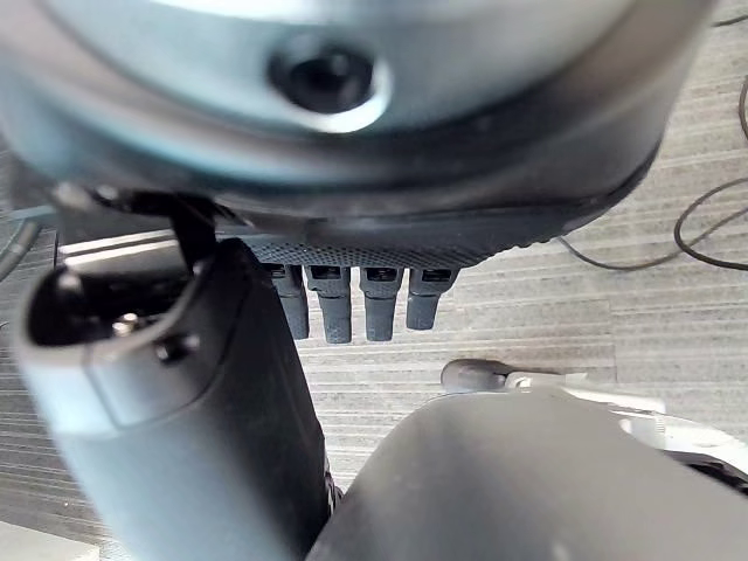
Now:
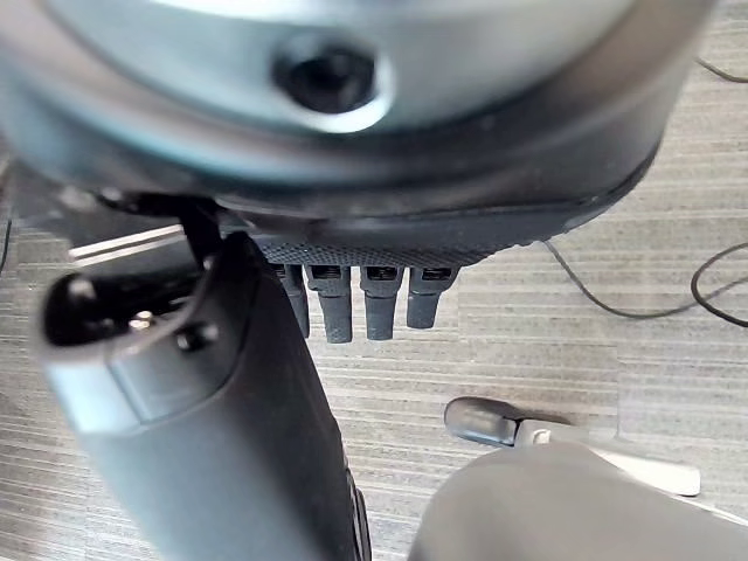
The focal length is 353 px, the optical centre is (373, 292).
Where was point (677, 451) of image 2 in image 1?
[679, 399]
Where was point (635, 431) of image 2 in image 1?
[633, 381]
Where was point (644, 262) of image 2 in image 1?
[630, 214]
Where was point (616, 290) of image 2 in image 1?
[604, 245]
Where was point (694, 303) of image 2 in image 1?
[680, 249]
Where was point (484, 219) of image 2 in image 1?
on the gripper
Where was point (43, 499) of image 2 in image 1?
hidden
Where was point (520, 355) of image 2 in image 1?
[515, 318]
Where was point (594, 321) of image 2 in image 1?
[584, 278]
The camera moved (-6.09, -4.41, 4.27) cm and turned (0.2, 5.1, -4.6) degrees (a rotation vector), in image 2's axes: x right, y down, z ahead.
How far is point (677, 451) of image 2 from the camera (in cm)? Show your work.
Same point in image 1: (679, 399)
Lens distortion: small
Without the rotation = (679, 399) rotated by (-0.2, -5.1, 4.6) degrees = (619, 415)
Shift in x = 619 − 677 = -58 px
Pixels from centre = 619 − 373 = 246 px
Depth = (focal length × move right − pixels from centre × move ahead) ÷ shift = (353 × (-6.09) − 246 × 4.27) ÷ (-58) = (-2149.77 − 1050.42) ÷ (-58) = -3200.19 ÷ (-58) = 55.2 cm
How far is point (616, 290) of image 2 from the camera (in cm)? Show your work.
Same point in image 1: (604, 245)
Lens distortion: small
Without the rotation = (604, 245) rotated by (-0.2, -5.1, 4.6) degrees = (564, 265)
Shift in x = 564 − 616 = -52 px
Pixels from centre = 564 − 373 = 191 px
Depth = (focal length × move right − pixels from centre × move ahead) ÷ shift = (353 × (-6.09) − 191 × 4.27) ÷ (-52) = (-2149.77 − 815.57) ÷ (-52) = -2965.34 ÷ (-52) = 57.0 cm
